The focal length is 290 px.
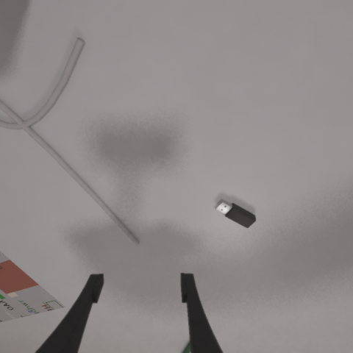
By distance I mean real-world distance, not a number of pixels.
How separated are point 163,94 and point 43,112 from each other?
0.353 ft

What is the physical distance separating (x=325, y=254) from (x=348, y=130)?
148mm

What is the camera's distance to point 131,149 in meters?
0.272

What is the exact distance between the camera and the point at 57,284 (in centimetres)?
41.2

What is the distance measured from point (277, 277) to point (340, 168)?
0.158 m

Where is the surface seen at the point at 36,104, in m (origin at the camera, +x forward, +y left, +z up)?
(0.254, 0.124, 0.064)

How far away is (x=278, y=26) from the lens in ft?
0.671

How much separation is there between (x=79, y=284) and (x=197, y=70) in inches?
13.05

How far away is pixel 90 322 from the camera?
465mm

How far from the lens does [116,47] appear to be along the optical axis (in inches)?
8.72

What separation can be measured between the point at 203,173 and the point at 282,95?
9.6 centimetres

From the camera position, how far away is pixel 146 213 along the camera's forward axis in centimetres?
31.7

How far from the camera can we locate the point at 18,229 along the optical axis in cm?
35.3

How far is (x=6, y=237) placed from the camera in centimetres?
36.5

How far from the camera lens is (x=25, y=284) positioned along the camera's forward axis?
0.421m

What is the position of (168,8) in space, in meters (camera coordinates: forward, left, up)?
(0.204, 0.006, 0.117)

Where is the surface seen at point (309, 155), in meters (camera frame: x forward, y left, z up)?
(0.259, -0.115, 0.018)
